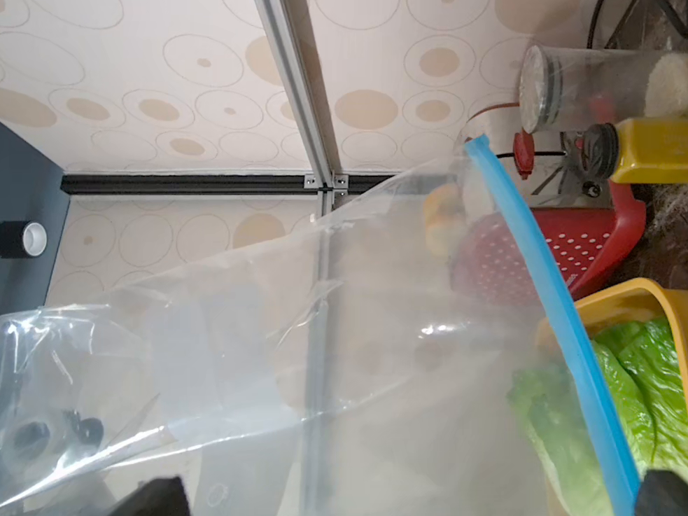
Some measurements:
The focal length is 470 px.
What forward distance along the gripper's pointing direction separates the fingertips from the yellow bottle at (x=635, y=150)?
The yellow bottle at (x=635, y=150) is 303 mm ahead.
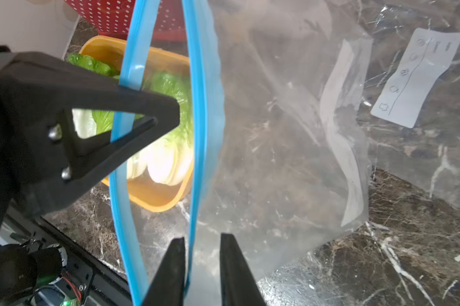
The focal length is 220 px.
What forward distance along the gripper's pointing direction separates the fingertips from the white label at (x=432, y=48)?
The white label at (x=432, y=48) is 279 mm ahead.
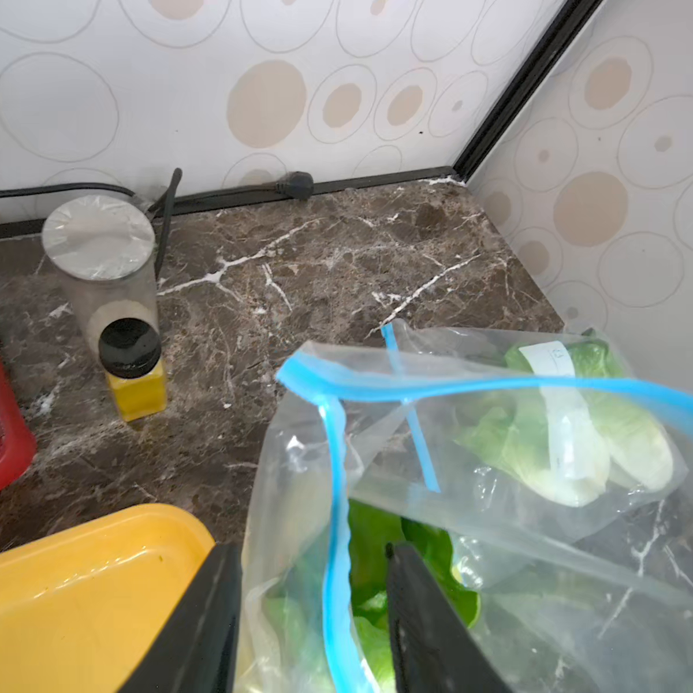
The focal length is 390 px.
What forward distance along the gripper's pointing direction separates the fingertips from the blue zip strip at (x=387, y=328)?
The blue zip strip at (x=387, y=328) is 364 mm ahead.
